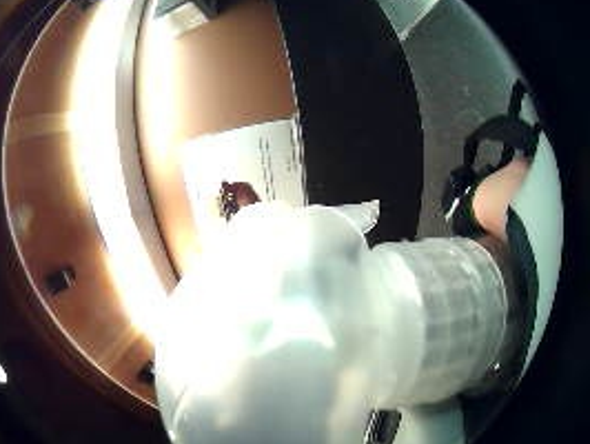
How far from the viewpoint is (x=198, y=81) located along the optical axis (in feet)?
0.826

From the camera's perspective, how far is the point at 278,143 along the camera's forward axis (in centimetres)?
28.2

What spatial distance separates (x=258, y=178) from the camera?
0.992 feet

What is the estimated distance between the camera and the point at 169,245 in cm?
37.0

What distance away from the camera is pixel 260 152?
0.942 feet

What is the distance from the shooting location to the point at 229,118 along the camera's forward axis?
0.926 ft

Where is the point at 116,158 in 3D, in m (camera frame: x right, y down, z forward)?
(-0.374, -0.141, 0.230)

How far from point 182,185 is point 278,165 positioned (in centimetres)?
21.6

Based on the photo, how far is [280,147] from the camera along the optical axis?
28.4 centimetres

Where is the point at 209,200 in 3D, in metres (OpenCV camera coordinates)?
(-0.170, -0.044, 0.318)

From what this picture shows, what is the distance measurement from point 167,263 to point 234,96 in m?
0.437

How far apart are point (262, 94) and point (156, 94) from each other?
0.257m

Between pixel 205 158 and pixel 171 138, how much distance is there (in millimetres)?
106

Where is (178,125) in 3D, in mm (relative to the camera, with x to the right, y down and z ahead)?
(-238, -208, 279)

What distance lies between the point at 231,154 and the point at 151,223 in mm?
275

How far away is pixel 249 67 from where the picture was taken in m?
0.255

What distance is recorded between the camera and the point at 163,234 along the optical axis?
361 mm

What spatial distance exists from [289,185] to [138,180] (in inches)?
14.01
